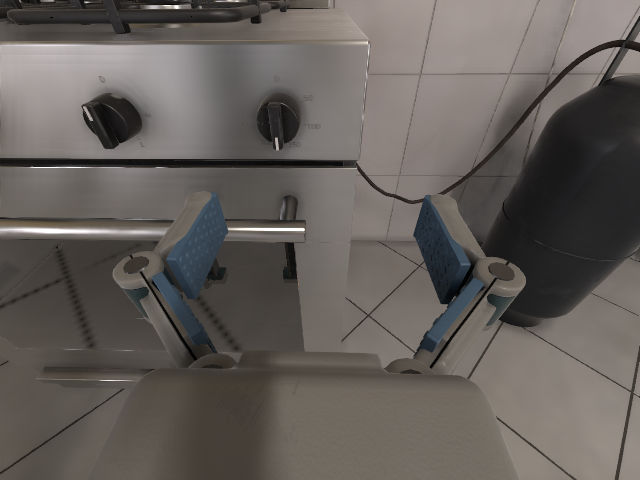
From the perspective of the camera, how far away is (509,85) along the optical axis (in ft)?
2.608

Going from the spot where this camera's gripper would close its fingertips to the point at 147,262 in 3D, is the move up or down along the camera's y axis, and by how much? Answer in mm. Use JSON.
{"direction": "down", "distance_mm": 21}

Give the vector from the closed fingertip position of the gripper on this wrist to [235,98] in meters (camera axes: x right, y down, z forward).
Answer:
(-0.073, -0.109, 0.102)

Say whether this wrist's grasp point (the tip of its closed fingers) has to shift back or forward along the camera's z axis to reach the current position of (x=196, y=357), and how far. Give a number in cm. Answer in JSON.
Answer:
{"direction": "back", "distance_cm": 5.8}

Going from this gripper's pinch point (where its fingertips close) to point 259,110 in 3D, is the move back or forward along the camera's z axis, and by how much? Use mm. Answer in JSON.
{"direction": "forward", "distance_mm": 87}

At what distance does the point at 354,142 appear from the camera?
26.1 cm

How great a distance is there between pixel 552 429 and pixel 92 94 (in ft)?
3.541

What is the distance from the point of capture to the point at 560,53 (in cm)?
74.1

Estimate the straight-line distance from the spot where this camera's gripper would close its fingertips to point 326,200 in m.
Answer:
0.165

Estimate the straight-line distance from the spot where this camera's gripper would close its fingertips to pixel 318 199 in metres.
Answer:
0.165

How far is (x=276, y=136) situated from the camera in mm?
225

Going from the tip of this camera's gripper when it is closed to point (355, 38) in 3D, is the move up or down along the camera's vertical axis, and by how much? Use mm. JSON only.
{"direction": "up", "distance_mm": 143}

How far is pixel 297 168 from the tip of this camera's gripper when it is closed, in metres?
0.151

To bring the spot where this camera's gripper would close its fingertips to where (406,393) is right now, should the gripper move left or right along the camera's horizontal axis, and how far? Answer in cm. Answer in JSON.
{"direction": "right", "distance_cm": 1.6}

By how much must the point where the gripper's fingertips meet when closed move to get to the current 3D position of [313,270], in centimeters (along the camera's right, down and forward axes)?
(-0.9, 5.5, 23.9)

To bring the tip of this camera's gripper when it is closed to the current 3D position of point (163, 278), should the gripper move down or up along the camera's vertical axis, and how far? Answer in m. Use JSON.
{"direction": "down", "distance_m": 0.026}

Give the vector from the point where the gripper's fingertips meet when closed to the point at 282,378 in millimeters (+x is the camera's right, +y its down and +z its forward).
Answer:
(-7, 40, -82)

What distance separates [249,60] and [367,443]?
255 mm

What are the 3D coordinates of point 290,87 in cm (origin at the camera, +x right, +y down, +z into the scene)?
(-2.5, -12.8, 23.1)

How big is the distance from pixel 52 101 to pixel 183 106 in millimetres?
116
